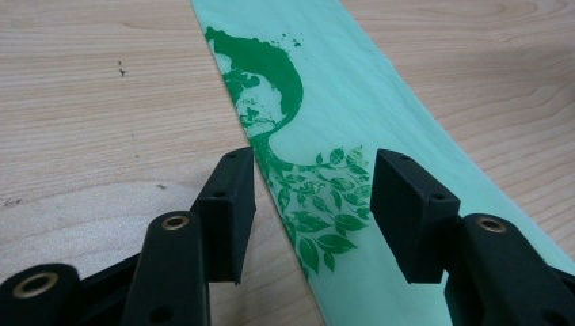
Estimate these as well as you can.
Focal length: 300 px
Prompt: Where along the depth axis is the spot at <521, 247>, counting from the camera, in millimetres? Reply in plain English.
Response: The distance between the lens and the spot at <521, 247> is 60 millimetres.

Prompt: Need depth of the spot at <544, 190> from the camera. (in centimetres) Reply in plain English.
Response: The spot at <544, 190> is at a depth of 14.8 centimetres.

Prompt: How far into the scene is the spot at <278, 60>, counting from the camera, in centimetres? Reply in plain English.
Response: The camera sees the spot at <278, 60> at a depth of 16.4 centimetres.

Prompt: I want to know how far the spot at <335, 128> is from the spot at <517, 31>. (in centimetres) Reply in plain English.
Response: The direct distance between the spot at <335, 128> and the spot at <517, 31> works out to 20.7 centimetres.

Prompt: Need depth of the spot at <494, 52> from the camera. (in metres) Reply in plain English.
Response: The spot at <494, 52> appears at a camera distance of 0.213 metres.

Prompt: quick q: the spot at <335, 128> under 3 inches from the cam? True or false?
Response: false

